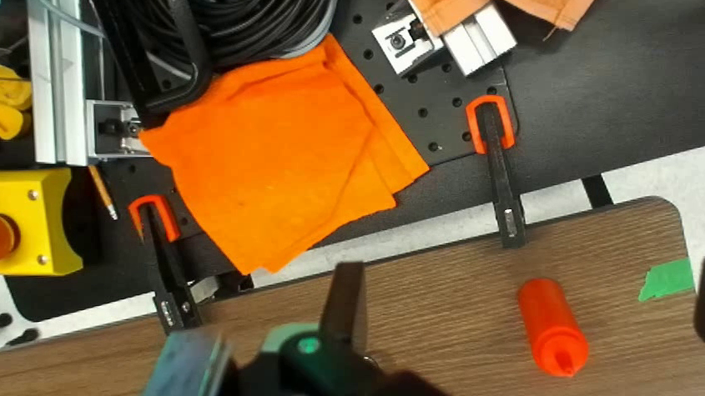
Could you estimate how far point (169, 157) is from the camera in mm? 450 millimetres
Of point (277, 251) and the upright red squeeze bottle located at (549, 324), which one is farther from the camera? point (277, 251)
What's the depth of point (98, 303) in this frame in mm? 534 millimetres
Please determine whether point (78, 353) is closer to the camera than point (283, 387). no
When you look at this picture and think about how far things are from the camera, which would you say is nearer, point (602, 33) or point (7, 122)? point (602, 33)
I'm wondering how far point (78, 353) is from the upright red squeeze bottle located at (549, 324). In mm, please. 400 millimetres
